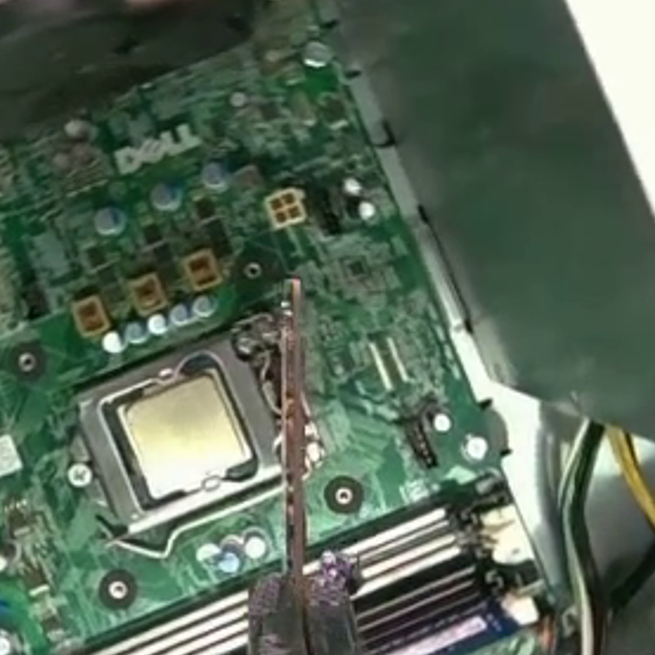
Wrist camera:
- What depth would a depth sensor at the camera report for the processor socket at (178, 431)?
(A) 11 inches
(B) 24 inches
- A
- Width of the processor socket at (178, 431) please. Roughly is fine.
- 2 inches
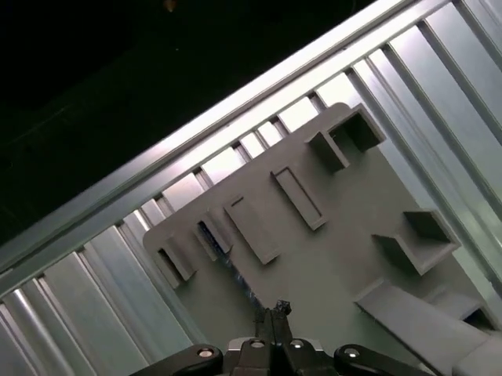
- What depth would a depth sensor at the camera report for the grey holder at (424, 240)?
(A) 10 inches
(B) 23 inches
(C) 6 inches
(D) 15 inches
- A
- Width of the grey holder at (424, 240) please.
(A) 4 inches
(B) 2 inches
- B
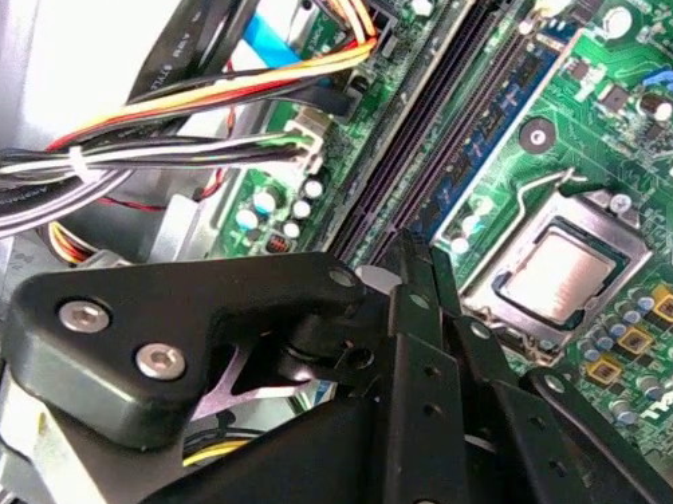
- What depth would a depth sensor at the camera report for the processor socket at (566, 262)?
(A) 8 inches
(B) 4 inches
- A
